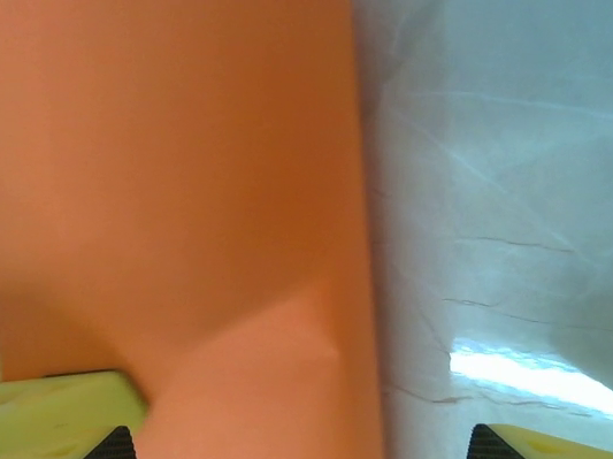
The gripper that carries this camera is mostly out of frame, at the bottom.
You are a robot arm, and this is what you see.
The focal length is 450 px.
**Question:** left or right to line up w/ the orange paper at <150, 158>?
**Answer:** Should be left.

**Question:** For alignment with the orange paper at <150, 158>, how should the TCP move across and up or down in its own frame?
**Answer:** Move 1.4 in to the left and 2.0 in up.

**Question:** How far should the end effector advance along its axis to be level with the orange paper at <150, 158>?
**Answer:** 1.5 in more.

